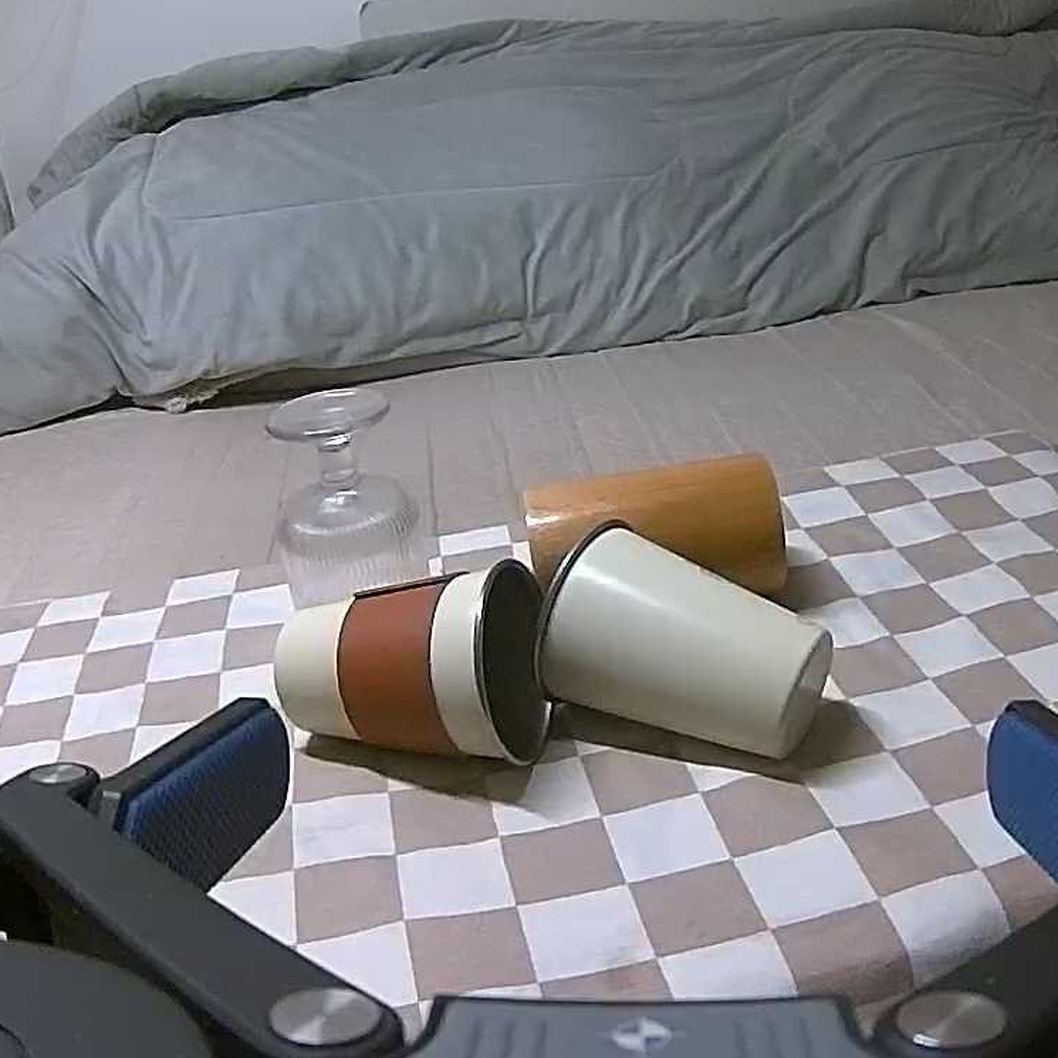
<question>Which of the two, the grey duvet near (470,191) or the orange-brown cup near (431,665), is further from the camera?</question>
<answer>the grey duvet</answer>
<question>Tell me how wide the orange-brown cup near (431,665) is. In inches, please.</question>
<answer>approx. 2.7 inches</answer>
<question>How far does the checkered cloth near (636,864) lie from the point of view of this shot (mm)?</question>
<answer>approx. 372 millimetres</answer>
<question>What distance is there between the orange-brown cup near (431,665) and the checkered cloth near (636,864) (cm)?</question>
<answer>approx. 10.9 centimetres</answer>
